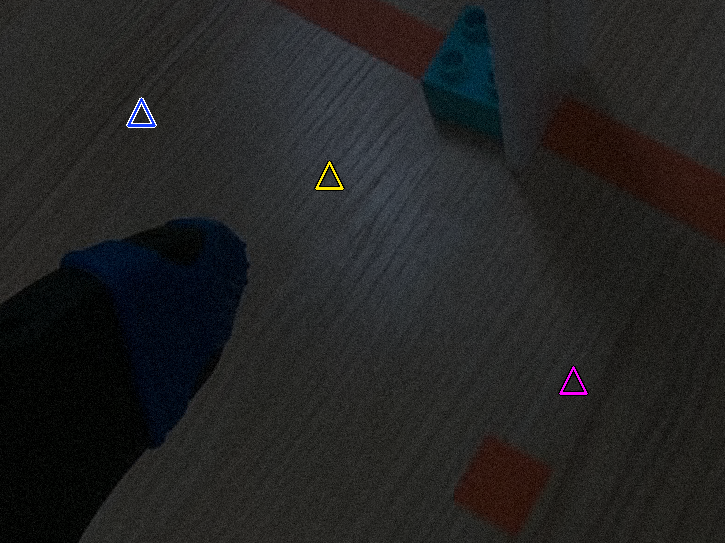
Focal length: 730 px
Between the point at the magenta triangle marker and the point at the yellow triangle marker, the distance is 3.9 in.
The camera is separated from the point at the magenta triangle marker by 7.8 in.
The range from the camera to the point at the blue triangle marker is 10.2 in.
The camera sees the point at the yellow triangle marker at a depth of 9.3 in.
